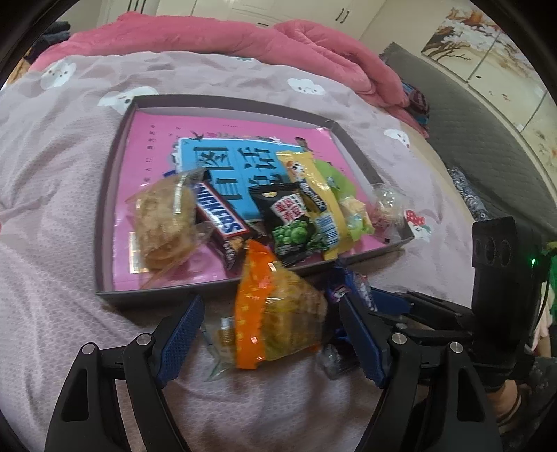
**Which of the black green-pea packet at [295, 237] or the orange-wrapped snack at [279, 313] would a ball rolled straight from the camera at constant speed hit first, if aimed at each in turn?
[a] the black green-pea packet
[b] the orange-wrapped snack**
[b]

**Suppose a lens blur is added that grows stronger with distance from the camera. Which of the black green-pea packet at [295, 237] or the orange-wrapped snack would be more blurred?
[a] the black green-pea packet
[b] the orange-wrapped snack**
[a]

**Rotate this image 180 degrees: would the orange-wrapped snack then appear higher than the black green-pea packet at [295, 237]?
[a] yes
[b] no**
[a]

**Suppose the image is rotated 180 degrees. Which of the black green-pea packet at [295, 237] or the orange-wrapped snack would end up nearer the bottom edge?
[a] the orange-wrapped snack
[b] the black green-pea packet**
[b]

